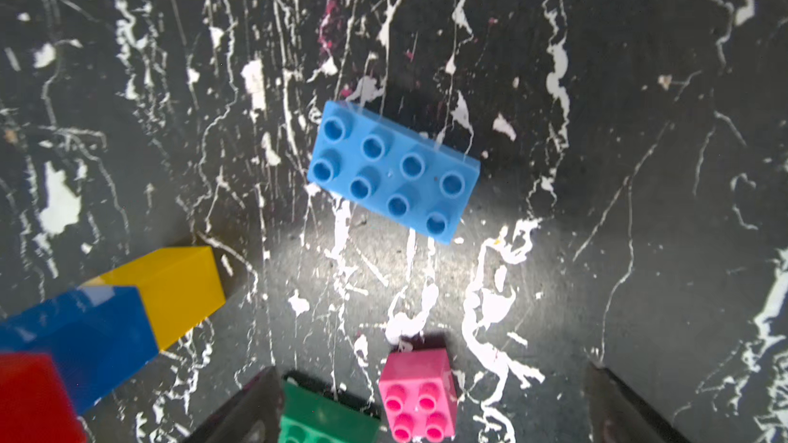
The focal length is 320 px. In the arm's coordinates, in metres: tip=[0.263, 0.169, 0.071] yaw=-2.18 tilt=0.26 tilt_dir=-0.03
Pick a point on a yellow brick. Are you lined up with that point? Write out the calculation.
Yellow brick: at (173, 276)
Spot straight below the gripper: (457, 280)
Gap right in the picture ≈ -0.132 m
Gap up in the picture ≈ 0.003 m
Picture right, in the arm's axes = (cos(yaw), sin(yaw)) = (cos(-2.18), sin(-2.18)) = (-0.572, -0.820)
Picture up, in the arm's axes = (-sin(yaw), cos(yaw)) = (0.820, -0.572)
Move = gap right × picture right + gap up × picture up = -0.132 × (-0.572, -0.820) + 0.003 × (0.820, -0.572) = (0.078, 0.107) m
Goal = tip + move = (0.263, 0.169) + (0.078, 0.107) = (0.341, 0.276) m
Distance to move = √(0.078² + 0.107²) = 0.132 m
Lined up (within 0.02 m)? 0.132 ≥ 0.02, so no
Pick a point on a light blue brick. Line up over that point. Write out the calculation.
Light blue brick: at (409, 178)
Spot straight below the gripper: (457, 280)
Gap right in the picture ≈ -0.017 m
Gap up in the picture ≈ 0.050 m
Picture right, in the arm's axes = (cos(yaw), sin(yaw)) = (cos(-2.18), sin(-2.18)) = (-0.572, -0.820)
Picture up, in the arm's axes = (-sin(yaw), cos(yaw)) = (0.820, -0.572)
Move = gap right × picture right + gap up × picture up = -0.017 × (-0.572, -0.820) + 0.050 × (0.820, -0.572) = (0.051, -0.015) m
Goal = tip + move = (0.263, 0.169) + (0.051, -0.015) = (0.314, 0.154) m
Distance to move = √(0.051² + (-0.015)²) = 0.053 m
Lined up before moving (within 0.02 m)? 0.053 ≥ 0.02, so no
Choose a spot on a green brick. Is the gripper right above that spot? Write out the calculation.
Green brick: at (326, 433)
Spot straight below the gripper: (457, 280)
Gap right in the picture ≈ -0.067 m
Gap up in the picture ≈ -0.081 m
Picture right, in the arm's axes = (cos(yaw), sin(yaw)) = (cos(-2.18), sin(-2.18)) = (-0.572, -0.820)
Picture up, in the arm's axes = (-sin(yaw), cos(yaw)) = (0.820, -0.572)
Move = gap right × picture right + gap up × picture up = -0.067 × (-0.572, -0.820) + (-0.081) × (0.820, -0.572) = (-0.028, 0.101) m
Goal = tip + move = (0.263, 0.169) + (-0.028, 0.101) = (0.235, 0.270) m
Distance to move = √((-0.028)² + 0.101²) = 0.105 m
Lined up (within 0.02 m)? 0.105 ≥ 0.02, so no
